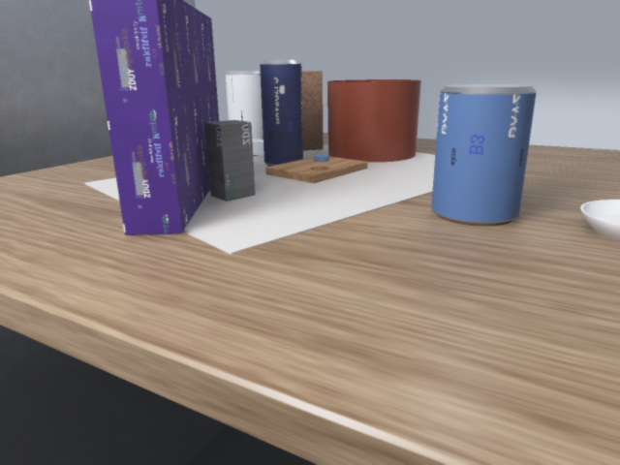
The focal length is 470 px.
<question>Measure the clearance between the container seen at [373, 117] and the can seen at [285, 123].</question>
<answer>5.4 cm</answer>
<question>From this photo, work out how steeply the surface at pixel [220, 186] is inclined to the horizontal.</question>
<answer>90°</answer>
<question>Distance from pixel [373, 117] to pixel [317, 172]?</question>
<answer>14.0 cm</answer>
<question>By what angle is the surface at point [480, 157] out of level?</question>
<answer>90°</answer>
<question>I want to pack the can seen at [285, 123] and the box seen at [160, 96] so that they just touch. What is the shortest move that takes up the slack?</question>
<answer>5.8 cm</answer>
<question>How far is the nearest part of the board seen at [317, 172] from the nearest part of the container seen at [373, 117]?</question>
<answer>2.7 cm</answer>
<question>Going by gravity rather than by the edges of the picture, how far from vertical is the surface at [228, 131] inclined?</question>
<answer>0°</answer>
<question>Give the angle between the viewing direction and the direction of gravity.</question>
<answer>71°</answer>
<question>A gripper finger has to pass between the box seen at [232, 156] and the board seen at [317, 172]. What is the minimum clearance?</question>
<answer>7.4 cm</answer>
